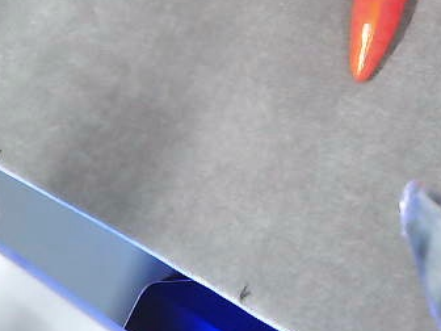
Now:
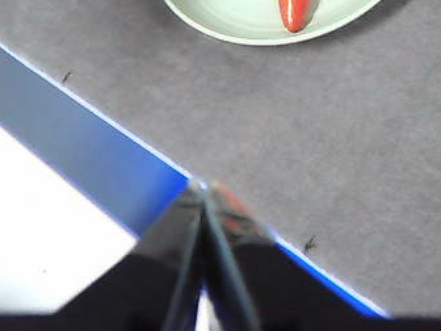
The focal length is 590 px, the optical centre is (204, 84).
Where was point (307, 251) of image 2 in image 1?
[242, 299]
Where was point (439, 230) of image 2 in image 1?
[363, 259]
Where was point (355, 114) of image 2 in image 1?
[271, 151]
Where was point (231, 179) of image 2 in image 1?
[163, 235]
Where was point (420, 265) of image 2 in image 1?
[350, 298]
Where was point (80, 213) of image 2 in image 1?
[26, 292]
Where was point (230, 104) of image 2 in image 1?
[154, 158]
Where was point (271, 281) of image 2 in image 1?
on the gripper
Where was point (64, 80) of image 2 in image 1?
out of view
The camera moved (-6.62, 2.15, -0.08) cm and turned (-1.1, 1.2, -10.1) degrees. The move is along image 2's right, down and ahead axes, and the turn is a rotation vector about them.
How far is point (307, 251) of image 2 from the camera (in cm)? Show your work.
Same point in image 1: (242, 299)
Lens distortion: small
Corrected for the turn = (242, 299) rotated by (1.1, -1.2, 10.1) degrees = (192, 288)
Parallax in x = 192 − 307 = -115 px
Pixels from centre = 192 − 204 = -12 px
Depth = (focal length × move right − pixels from centre × move ahead) / parallax = (590 × (-6.62) − (-12) × (-0.08)) / (-115) = (-3905.8 − 0.96) / (-115) = -3906.76 / (-115) = 34.0 cm
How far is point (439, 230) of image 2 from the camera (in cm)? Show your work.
Same point in image 1: (363, 259)
Lens distortion: small
Corrected for the turn = (363, 259) rotated by (1.1, -1.2, 10.1) degrees = (317, 270)
Parallax in x = 317 − 439 = -122 px
Pixels from centre = 317 − 204 = 113 px
Depth = (focal length × move right − pixels from centre × move ahead) / parallax = (590 × (-6.62) − 113 × (-0.08)) / (-122) = (-3905.8 − (-9.04)) / (-122) = -3896.76 / (-122) = 31.9 cm
